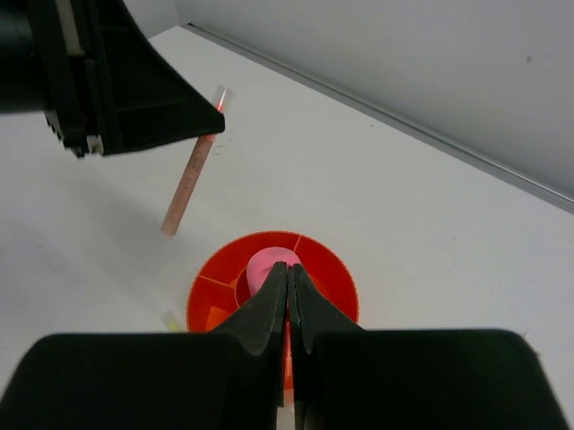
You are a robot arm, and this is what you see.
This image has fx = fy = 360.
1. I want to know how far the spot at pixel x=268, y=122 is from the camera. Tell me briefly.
595 mm or so.
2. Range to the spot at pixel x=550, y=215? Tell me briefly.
Estimated at 483 mm.
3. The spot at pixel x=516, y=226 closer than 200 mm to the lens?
No
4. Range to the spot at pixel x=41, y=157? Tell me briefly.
About 540 mm.
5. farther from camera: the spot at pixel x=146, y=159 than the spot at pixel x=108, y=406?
Yes
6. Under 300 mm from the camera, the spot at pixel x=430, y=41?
No
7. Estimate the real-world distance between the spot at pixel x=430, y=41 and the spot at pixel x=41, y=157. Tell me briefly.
621 mm
